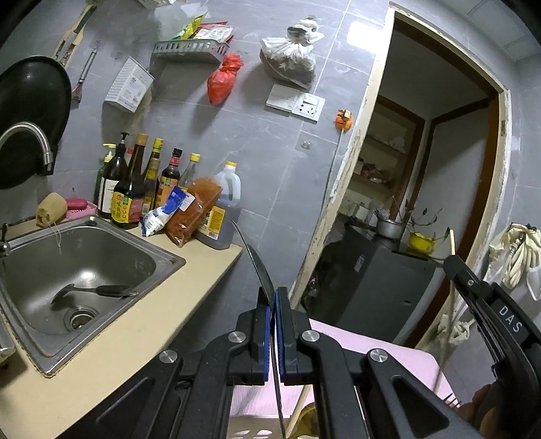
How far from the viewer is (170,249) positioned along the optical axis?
52.7cm

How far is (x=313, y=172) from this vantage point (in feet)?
2.172

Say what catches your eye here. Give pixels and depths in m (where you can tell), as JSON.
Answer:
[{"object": "tap", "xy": [25, 126]}, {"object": "steel sink", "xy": [78, 270]}, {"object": "counter", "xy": [131, 345], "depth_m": 0.219}, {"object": "doorway", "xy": [418, 201], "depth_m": 1.544}, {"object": "white utensil holder", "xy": [246, 435]}, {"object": "metal spoon", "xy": [256, 261]}]

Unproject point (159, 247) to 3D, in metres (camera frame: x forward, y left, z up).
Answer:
(0.503, 0.279, -0.067)

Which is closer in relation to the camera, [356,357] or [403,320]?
[356,357]

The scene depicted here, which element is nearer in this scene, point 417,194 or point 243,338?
point 243,338

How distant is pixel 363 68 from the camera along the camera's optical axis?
0.580 metres

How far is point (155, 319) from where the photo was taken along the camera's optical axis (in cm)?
28.6

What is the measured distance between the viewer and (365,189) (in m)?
1.924

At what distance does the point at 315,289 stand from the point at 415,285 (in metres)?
0.830

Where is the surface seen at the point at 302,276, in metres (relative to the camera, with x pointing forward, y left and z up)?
(0.723, -0.108, -0.191)

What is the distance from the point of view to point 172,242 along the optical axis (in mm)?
564

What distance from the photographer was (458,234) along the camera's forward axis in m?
0.952

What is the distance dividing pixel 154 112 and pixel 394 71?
6.641 ft

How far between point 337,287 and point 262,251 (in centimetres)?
82.8

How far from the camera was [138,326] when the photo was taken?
0.258 meters

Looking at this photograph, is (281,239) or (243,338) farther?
(281,239)

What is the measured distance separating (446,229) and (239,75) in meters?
1.417
